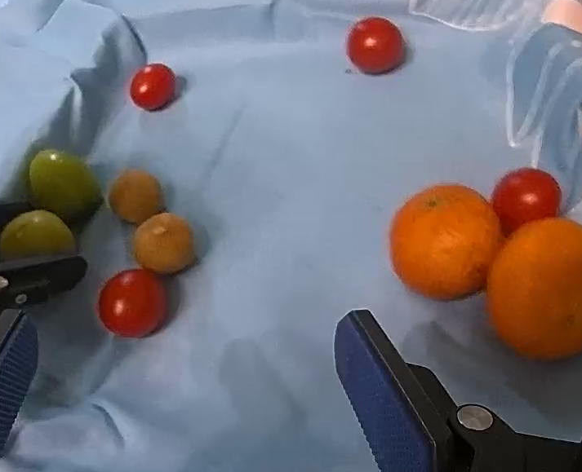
How far from the camera would you say the point at (427, 37) is?
26.4 centimeters
Tell me the distance from the camera to the point at (428, 359).
17.2 centimeters
Which one is deeper in the image, the point at (542, 428) or the point at (194, 209)?
the point at (194, 209)
Checking: how far is the point at (22, 4) from the point at (530, 127)?
44.9 centimeters
Tell me the distance from the camera to the point at (444, 100).
24.5 centimeters
Checking: how far is the point at (530, 127) from my camera right now?
21.9 centimeters
